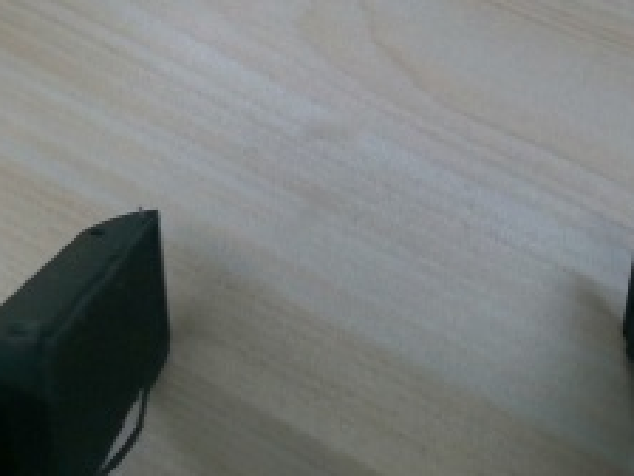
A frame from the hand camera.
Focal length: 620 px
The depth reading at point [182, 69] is 13 centimeters.
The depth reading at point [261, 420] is 10 centimeters.
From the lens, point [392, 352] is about 10 centimeters away.
